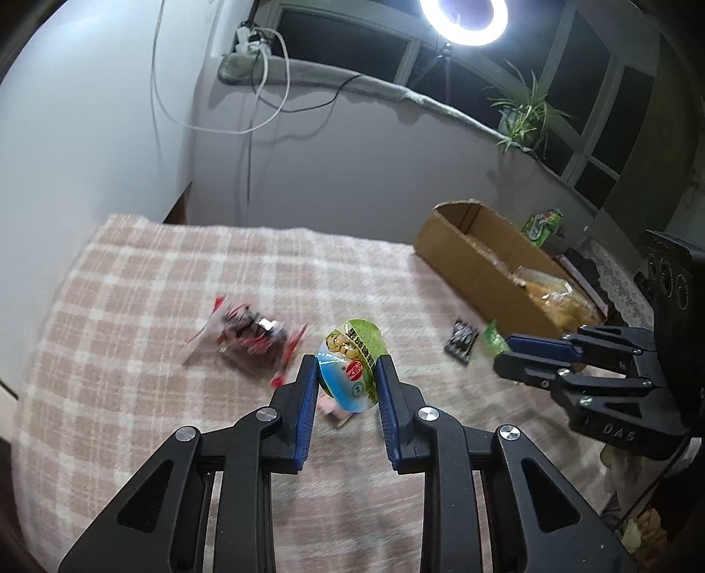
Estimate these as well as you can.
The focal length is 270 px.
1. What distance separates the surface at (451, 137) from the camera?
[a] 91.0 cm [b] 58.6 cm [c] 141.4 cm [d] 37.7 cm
b
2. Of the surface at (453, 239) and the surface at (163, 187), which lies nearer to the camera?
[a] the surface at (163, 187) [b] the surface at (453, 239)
b
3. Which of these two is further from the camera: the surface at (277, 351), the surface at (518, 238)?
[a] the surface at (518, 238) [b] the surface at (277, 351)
a
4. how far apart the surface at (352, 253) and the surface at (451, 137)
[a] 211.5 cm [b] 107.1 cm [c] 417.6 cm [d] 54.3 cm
d
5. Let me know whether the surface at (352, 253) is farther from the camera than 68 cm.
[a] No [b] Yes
a
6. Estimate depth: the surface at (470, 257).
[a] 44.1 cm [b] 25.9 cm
b
